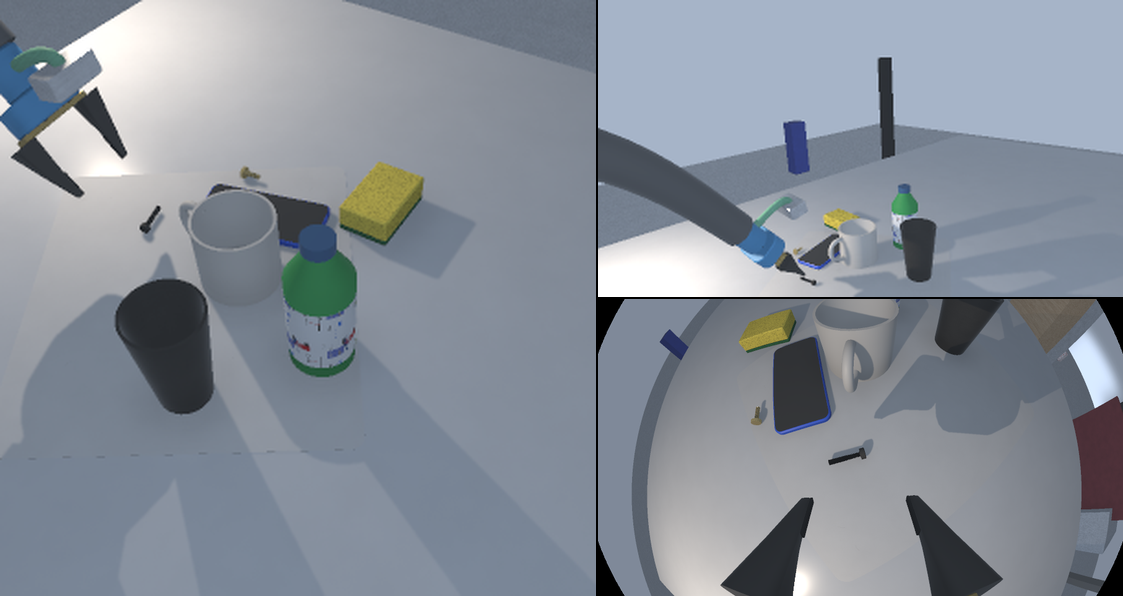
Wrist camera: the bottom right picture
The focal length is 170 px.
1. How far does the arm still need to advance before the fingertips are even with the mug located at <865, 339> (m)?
approx. 0.078m
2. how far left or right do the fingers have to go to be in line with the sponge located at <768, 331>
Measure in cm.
left by 13.6cm
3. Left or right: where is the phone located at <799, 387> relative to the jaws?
left
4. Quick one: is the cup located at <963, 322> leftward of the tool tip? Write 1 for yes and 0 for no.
0
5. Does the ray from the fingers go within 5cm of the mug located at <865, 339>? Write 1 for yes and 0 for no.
0
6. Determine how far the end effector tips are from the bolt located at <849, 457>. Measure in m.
approx. 0.068m
